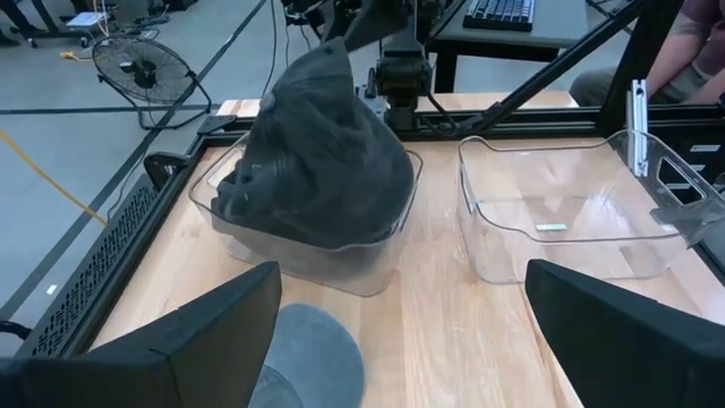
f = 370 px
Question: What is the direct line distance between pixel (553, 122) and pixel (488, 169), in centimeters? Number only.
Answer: 18.0

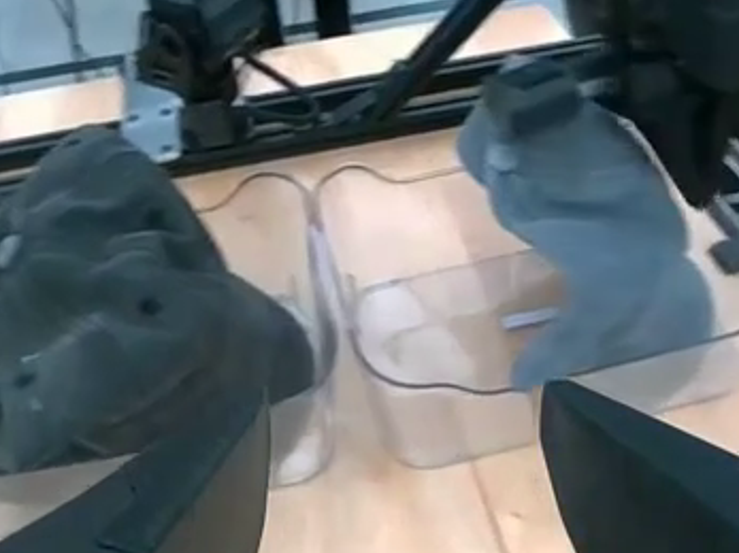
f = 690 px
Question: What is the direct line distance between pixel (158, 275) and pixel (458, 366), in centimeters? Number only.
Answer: 21.1

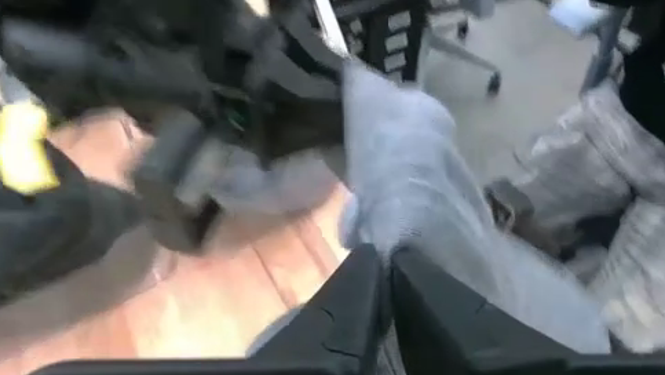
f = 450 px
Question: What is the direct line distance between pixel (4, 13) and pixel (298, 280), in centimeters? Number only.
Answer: 33.0

